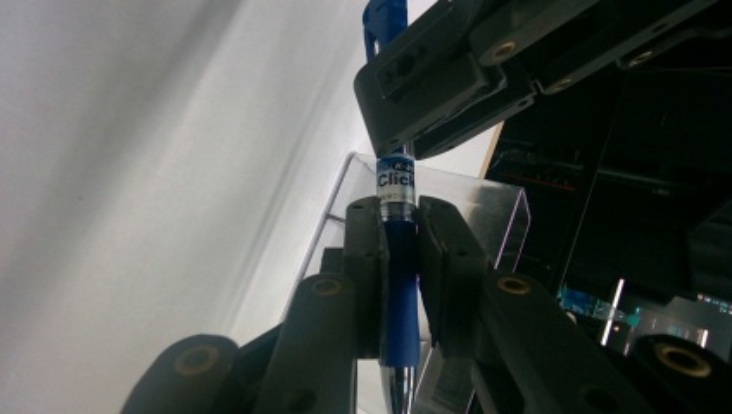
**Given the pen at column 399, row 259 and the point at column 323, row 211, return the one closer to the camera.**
the pen at column 399, row 259

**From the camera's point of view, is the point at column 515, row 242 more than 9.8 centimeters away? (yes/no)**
yes

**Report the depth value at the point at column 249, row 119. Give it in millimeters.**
approx. 160 millimeters

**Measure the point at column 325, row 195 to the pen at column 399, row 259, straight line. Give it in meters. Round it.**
approx. 0.13 meters

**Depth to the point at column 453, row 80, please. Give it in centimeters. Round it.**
approx. 9 centimeters

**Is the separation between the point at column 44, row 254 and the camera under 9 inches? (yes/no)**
yes

